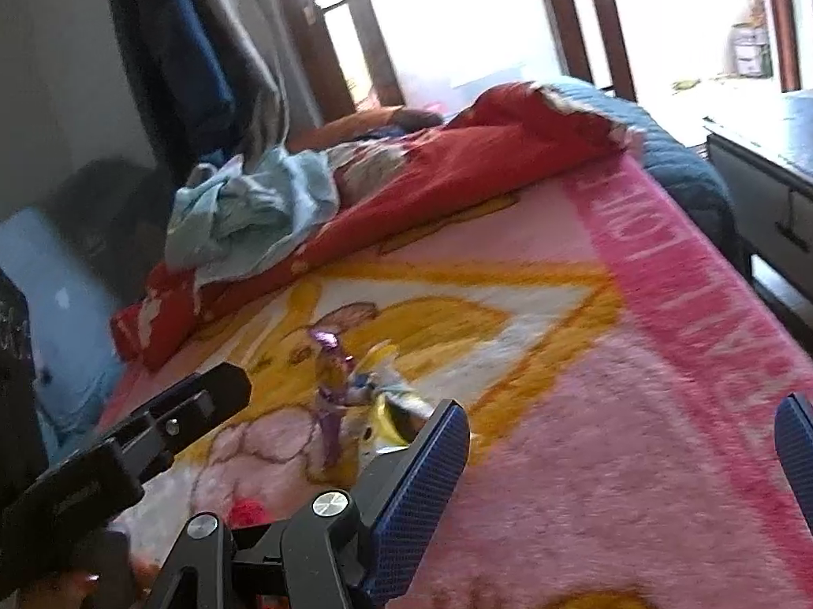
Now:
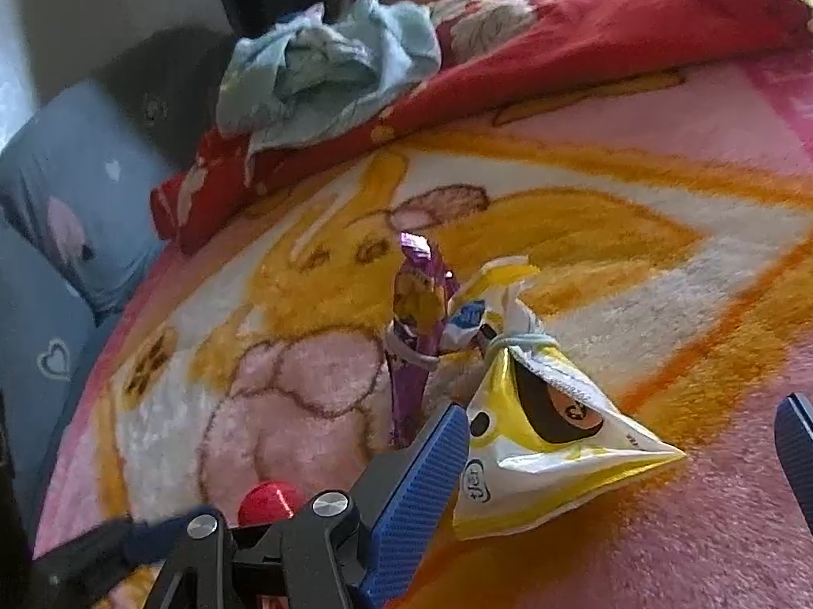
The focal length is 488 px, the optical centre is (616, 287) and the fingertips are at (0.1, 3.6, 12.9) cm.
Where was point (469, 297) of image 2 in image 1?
[362, 370]
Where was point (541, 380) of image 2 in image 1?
[404, 411]
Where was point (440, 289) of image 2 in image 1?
[344, 365]
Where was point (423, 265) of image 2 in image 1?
[332, 350]
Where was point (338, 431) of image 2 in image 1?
[289, 469]
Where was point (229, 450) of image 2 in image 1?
[213, 498]
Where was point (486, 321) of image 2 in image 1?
[371, 380]
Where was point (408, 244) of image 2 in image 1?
[322, 339]
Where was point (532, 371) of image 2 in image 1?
[399, 406]
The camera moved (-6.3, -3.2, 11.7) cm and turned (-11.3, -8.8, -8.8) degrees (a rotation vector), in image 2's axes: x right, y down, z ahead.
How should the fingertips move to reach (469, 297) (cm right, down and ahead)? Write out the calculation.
Same point in image 1: (362, 370)
Lens distortion: too large to triangulate
Depth ≈ 19.5 cm
Right of the camera ≈ -6.1 cm
Down from the camera ≈ 0.4 cm
From the fingertips = (right, down, depth) - fingertips = (-6.1, 0.4, 19.5) - (0.1, 3.6, 12.9) = (-6.2, -3.2, 6.6) cm
Between the fingers? no
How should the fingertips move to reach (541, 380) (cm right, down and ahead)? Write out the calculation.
Same point in image 1: (404, 411)
Lens distortion: too large to triangulate
Depth ≈ 16.2 cm
Right of the camera ≈ -2.6 cm
Down from the camera ≈ 3.2 cm
From the fingertips = (right, down, depth) - fingertips = (-2.6, 3.2, 16.2) - (0.1, 3.6, 12.9) = (-2.7, -0.4, 3.3) cm
Between the fingers? no
